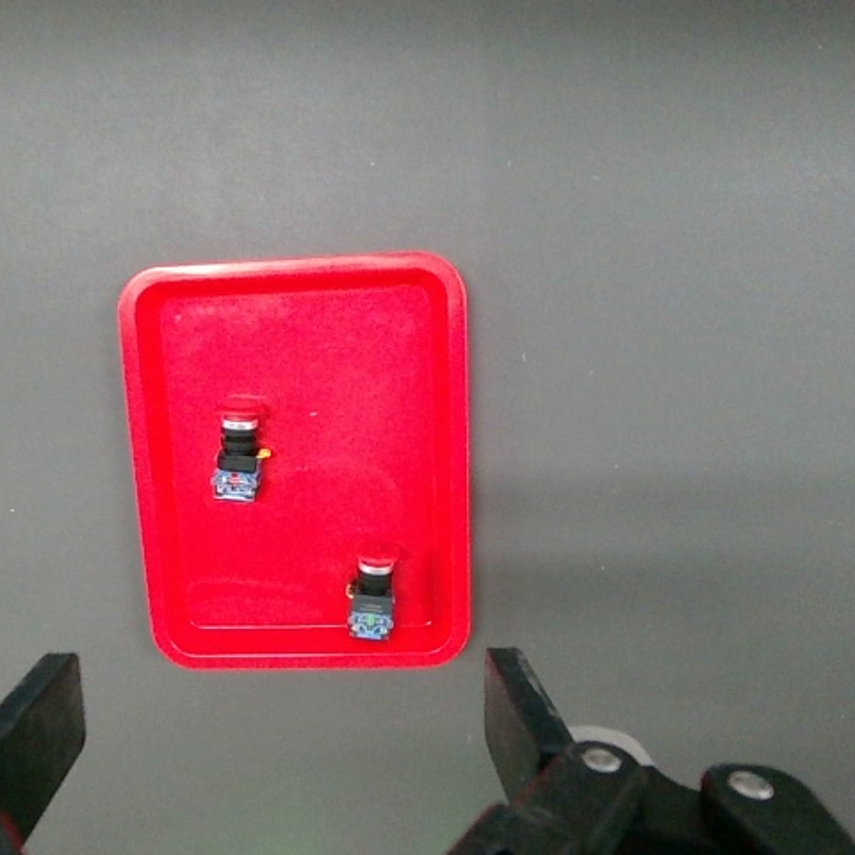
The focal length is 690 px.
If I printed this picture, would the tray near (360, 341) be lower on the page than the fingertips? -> No.
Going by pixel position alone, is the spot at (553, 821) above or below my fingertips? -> Below.
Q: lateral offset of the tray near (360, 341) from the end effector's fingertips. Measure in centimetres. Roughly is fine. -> Right 3 centimetres.
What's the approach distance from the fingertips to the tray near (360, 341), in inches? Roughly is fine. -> ~16 inches.
